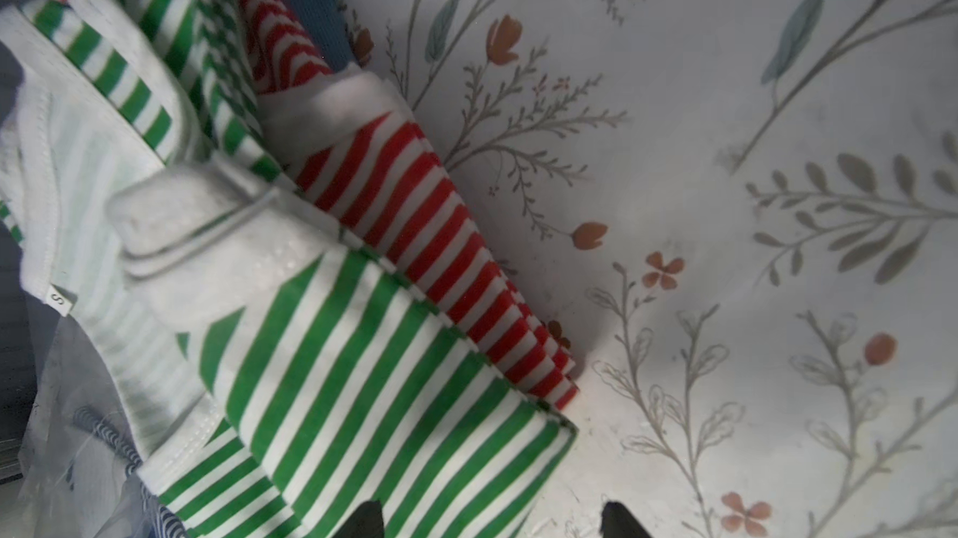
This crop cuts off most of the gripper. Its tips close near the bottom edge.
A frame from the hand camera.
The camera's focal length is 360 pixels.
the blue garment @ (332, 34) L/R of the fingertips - left
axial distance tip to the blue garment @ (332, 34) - 132 mm
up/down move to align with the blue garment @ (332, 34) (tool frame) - up: 121 mm
